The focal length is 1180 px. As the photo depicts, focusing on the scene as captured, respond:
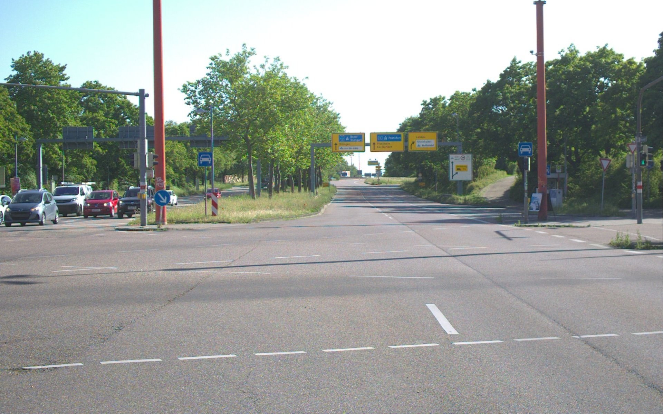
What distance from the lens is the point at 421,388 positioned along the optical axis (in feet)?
30.5

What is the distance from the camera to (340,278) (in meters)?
19.9

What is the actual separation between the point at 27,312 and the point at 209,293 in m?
3.21

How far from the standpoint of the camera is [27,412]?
827 cm

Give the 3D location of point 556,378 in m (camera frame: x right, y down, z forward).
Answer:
(1.88, 1.44, 9.78)

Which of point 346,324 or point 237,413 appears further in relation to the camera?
point 346,324

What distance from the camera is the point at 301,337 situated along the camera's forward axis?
12.3 metres

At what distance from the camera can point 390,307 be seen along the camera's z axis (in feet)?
50.1

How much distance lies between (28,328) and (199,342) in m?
2.30

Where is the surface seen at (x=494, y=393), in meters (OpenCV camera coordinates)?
(1.26, 1.45, 9.02)

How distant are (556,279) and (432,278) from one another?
2.06m

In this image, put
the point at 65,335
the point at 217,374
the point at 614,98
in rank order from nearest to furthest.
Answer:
the point at 217,374, the point at 65,335, the point at 614,98

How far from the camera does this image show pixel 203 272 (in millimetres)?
21213

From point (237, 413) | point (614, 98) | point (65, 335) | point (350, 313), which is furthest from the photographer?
point (614, 98)

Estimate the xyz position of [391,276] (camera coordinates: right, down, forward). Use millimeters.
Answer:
(1059, 1256, 20149)

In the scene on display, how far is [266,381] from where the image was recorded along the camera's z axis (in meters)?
9.62

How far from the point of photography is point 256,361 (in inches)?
421

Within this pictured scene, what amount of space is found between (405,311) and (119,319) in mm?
3604

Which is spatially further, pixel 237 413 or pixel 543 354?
pixel 543 354

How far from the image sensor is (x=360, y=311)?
14.8 meters

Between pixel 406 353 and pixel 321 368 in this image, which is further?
pixel 406 353

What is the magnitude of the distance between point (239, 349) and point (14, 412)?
341 centimetres

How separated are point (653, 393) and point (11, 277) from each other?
13360 mm
